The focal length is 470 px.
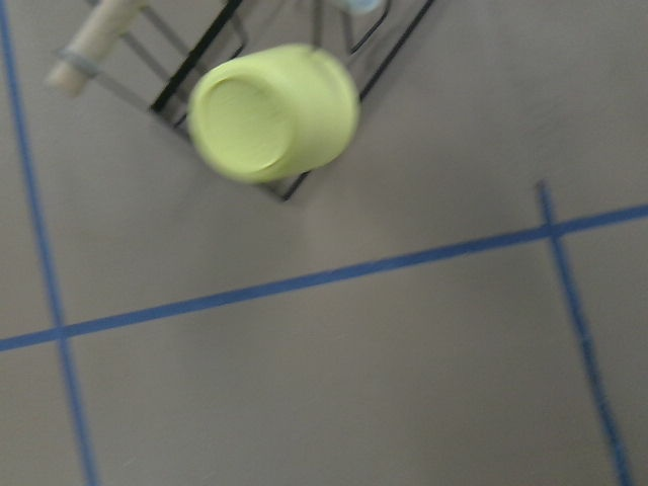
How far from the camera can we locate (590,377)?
350 millimetres

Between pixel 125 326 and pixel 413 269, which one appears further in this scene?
pixel 125 326

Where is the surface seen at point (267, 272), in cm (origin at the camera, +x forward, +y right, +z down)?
(38.5, -4.6, 2.2)

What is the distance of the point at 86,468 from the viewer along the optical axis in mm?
408

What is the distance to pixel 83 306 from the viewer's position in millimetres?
408

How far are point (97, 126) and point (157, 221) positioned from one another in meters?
0.10

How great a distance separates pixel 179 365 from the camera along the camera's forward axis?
396 mm

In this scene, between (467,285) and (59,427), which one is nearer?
(467,285)

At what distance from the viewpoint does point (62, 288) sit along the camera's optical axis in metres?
0.41

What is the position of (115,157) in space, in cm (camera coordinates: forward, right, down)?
(40.5, -17.9, -7.6)

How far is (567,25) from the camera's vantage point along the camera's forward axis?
0.35 metres

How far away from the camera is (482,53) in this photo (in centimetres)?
36.2

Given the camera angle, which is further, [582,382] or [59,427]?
[59,427]

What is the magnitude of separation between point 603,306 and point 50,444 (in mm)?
472

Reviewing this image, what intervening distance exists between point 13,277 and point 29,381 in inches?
3.65

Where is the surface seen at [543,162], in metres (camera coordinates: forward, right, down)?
(0.355, 0.165, -0.063)

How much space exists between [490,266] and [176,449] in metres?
0.30

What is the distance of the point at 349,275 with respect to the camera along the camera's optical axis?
1.231 feet

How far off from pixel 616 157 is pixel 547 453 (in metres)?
0.23

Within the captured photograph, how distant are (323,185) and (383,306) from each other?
10.7 centimetres

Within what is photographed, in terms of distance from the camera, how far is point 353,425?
0.38 m
